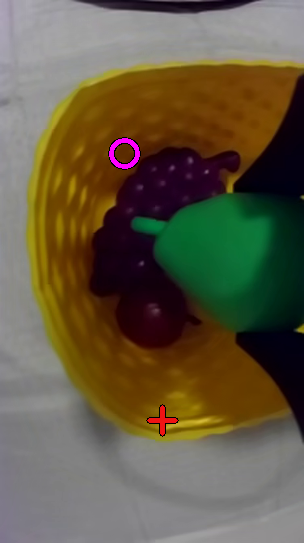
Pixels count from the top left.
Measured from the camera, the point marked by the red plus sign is 15.9cm away.
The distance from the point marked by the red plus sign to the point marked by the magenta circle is 16.3cm.
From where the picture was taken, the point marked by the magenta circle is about 19.1cm away.
